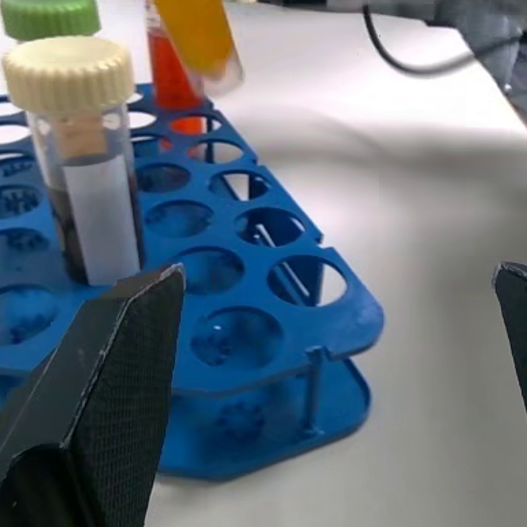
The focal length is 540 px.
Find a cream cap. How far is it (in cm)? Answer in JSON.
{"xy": [67, 75], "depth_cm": 14.2}
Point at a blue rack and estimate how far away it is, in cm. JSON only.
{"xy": [238, 371], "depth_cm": 15.7}
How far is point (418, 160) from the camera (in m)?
0.374
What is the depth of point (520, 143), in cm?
40.8
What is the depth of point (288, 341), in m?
0.166
